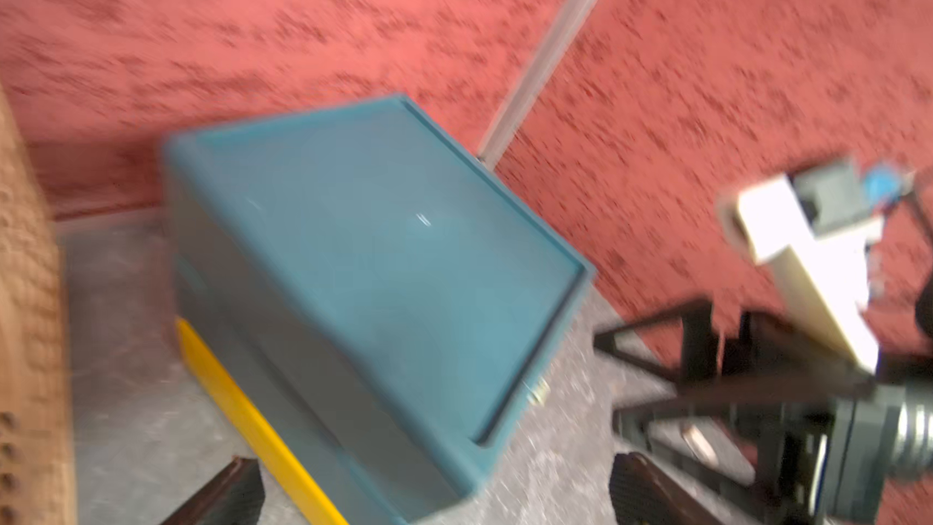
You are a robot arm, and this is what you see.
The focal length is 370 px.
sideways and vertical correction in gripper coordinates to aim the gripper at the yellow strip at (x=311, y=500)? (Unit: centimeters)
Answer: left: 8.8 cm, down: 16.8 cm
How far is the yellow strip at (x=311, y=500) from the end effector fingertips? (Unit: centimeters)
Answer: 21.4 cm
